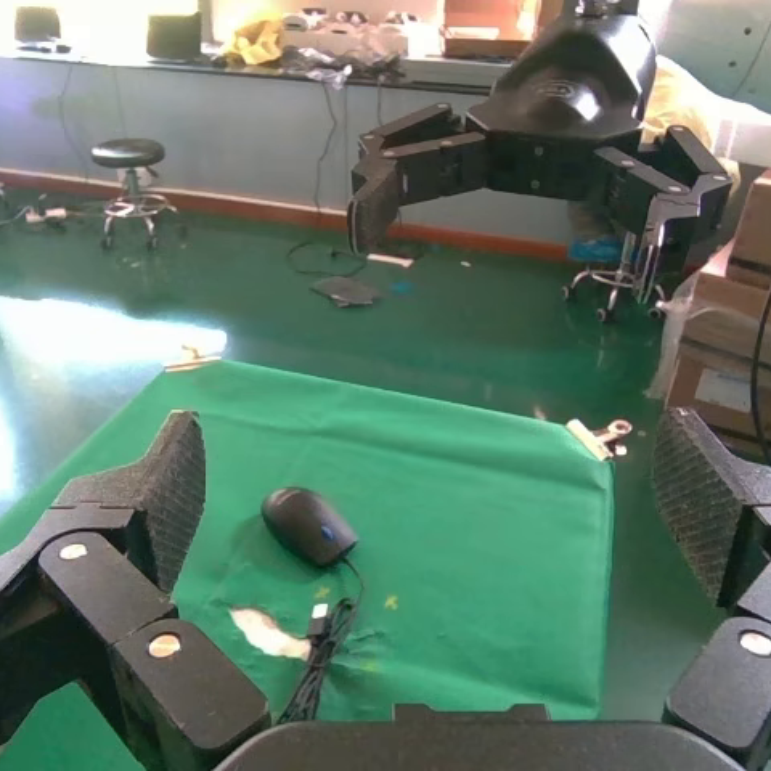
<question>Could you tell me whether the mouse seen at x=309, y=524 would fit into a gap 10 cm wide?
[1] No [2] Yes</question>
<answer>2</answer>
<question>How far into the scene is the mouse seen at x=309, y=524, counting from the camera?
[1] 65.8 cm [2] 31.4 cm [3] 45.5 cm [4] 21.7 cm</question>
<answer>1</answer>
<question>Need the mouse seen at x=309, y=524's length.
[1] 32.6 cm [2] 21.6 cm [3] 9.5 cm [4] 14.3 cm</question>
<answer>3</answer>
